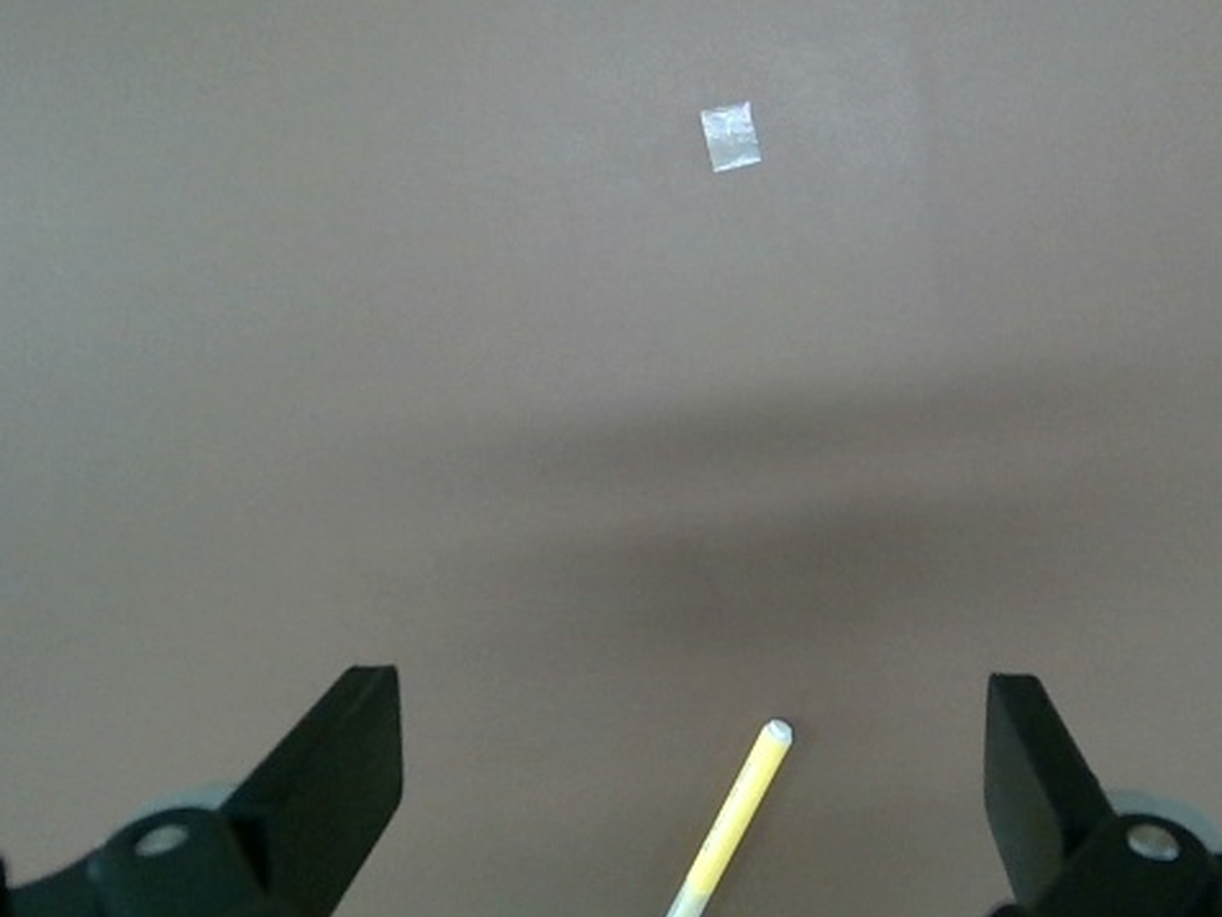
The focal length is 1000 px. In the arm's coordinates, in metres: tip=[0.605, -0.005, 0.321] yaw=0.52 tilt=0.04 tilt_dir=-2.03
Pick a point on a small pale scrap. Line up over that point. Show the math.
Small pale scrap: pixel (733, 139)
Where the gripper would land: (758, 372)
Offset right in the picture: about -0.010 m
Offset up in the picture: about 0.114 m
Picture right, in the arm's axes = (cos(yaw), sin(yaw)) = (cos(0.52), sin(0.52)) = (0.868, 0.497)
Picture up, in the arm's axes = (-sin(yaw), cos(yaw)) = (-0.497, 0.868)
Move = offset right * picture right + offset up * picture up = -0.010 * (0.868, 0.497) + 0.114 * (-0.497, 0.868) = (-0.065, 0.094) m
Target = tip + move = (0.605, -0.005) + (-0.065, 0.094) = (0.540, 0.089) m
Distance to move = sqrt((-0.065)^2 + 0.094^2) = 0.114 m
Lined up before the move (within 0.02 m)? 0.114 >= 0.02, so no
